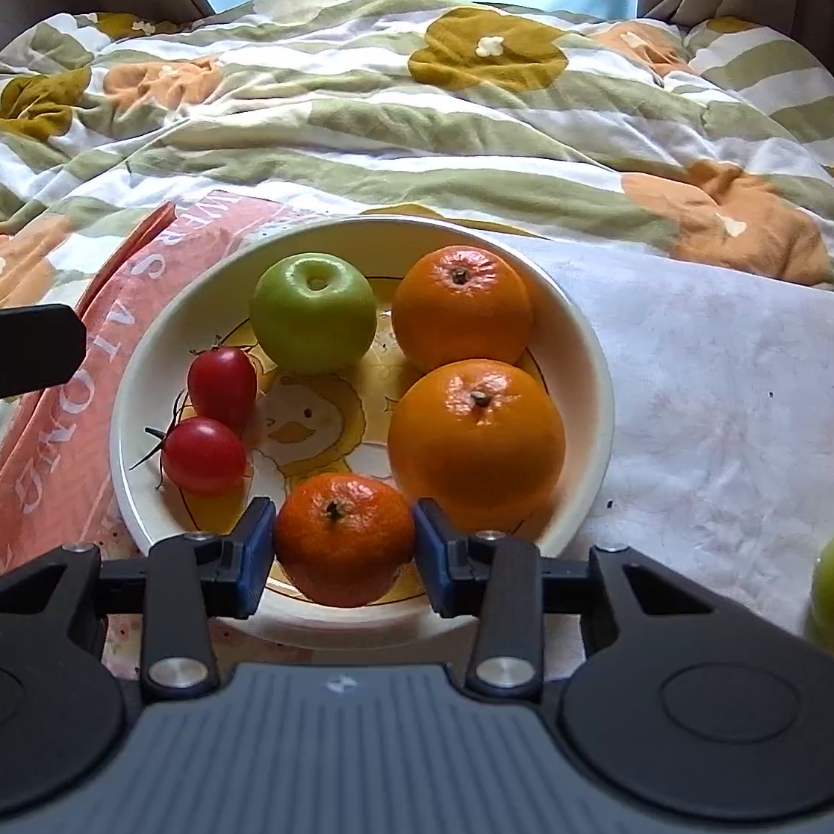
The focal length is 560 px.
Which way, left or right in the camera's view, would the green apple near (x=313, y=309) move if kicked on the side turned toward the orange near (x=474, y=430)?
A: left
B: right
A: left
To pan the camera from the orange near (x=474, y=430) toward the green apple, which way should it not turn, left or right?
A: right
B: left
A: right
